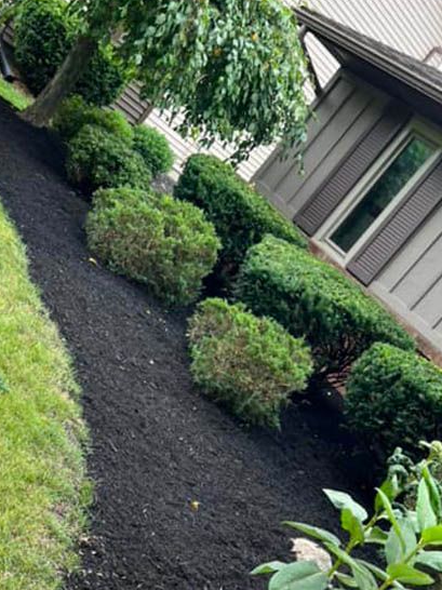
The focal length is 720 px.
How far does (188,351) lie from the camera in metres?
5.48

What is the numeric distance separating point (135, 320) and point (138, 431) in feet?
4.92

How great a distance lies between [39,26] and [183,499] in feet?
30.1

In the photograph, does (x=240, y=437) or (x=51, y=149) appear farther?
(x=51, y=149)

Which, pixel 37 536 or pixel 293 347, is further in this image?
pixel 293 347

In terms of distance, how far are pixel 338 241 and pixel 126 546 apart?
8.62 m

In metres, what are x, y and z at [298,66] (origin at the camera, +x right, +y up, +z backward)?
(0.88, 2.52, -8.36)

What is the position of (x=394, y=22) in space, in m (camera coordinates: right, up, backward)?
(3.84, 5.95, -16.47)

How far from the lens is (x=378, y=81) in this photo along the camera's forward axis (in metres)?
11.3

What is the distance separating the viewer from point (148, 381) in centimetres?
472

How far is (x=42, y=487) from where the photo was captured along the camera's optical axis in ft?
10.1

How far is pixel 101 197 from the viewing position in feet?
21.6

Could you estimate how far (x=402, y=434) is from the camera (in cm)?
525

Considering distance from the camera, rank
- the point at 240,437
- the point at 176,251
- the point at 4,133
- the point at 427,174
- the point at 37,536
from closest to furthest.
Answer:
the point at 37,536 < the point at 240,437 < the point at 176,251 < the point at 4,133 < the point at 427,174

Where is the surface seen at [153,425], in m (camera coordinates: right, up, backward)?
(-0.39, -0.77, -4.23)

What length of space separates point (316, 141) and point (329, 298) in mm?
6428

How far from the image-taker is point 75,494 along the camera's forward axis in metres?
3.20

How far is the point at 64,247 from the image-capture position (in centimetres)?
585

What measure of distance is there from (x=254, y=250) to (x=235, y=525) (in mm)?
3529

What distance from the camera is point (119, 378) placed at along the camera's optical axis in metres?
4.52

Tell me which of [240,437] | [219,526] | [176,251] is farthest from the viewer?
[176,251]

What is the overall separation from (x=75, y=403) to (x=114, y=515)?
829 millimetres

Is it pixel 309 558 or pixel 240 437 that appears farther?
pixel 240 437
